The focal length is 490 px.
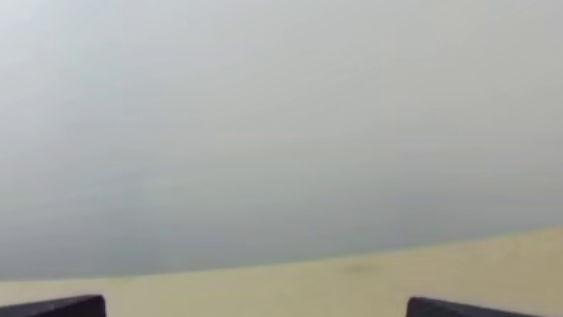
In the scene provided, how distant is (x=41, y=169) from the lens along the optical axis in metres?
0.76

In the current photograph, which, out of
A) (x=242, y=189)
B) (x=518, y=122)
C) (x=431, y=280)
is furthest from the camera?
(x=242, y=189)

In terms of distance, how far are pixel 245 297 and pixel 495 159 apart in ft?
1.27

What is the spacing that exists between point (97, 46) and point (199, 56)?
0.561 feet

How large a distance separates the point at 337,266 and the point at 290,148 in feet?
0.66

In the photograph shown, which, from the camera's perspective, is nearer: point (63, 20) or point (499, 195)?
point (499, 195)

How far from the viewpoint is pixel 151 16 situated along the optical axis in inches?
26.73

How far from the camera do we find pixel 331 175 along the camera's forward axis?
67.3 cm

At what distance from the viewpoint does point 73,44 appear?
0.71 m

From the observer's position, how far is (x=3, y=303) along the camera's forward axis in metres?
0.57

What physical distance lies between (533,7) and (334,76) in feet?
0.97

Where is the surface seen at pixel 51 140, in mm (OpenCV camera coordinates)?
(-378, -34, 746)

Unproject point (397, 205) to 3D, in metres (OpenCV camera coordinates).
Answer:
(0.161, 0.064, 0.664)

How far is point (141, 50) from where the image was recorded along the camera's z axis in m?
0.69

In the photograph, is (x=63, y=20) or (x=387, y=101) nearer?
(x=387, y=101)

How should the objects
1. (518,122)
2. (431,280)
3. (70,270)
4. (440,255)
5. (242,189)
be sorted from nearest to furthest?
(431,280) < (440,255) < (518,122) < (242,189) < (70,270)

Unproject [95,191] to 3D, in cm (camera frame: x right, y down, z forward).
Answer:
(-29.7, 5.1, 74.5)

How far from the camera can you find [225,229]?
2.347 ft

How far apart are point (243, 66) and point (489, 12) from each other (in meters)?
0.35

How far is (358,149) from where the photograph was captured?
25.98 inches

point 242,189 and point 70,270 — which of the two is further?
point 70,270

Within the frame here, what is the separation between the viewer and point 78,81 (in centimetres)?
71.8

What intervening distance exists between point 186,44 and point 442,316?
642 millimetres
